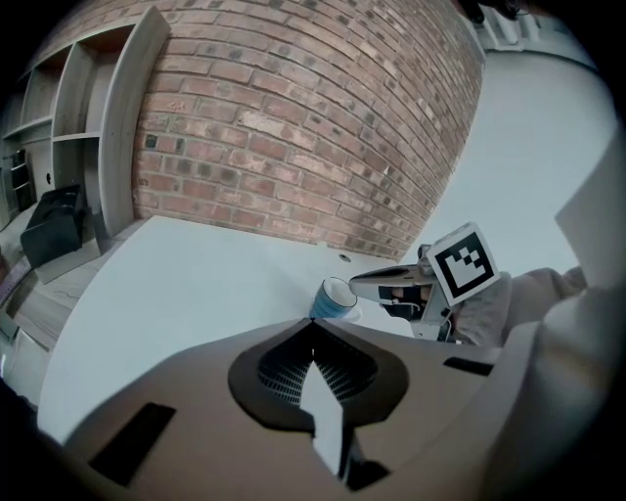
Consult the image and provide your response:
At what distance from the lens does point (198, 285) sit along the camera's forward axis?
0.256 metres

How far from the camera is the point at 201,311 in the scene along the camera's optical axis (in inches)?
8.61

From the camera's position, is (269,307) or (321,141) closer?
(269,307)

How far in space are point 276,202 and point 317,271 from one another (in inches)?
10.33

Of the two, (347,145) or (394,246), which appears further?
(394,246)

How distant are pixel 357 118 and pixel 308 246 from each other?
487 millimetres

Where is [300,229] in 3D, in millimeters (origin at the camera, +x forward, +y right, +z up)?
(553, -41, 73)

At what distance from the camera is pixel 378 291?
0.186 metres

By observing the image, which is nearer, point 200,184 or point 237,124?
point 237,124

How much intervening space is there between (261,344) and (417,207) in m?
0.913

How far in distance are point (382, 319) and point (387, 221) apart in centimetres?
47.6

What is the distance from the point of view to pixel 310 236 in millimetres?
585

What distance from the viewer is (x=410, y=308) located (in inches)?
6.56

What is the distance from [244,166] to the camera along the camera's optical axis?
370mm

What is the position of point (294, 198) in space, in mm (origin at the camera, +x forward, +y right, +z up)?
(475, -56, 168)

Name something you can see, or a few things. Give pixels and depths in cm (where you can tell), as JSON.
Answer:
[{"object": "blue-and-white cup", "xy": [334, 298]}, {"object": "brick wall", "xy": [293, 127], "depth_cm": 34.8}]

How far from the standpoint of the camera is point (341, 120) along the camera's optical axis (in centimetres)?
36.7

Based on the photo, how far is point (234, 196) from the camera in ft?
1.338
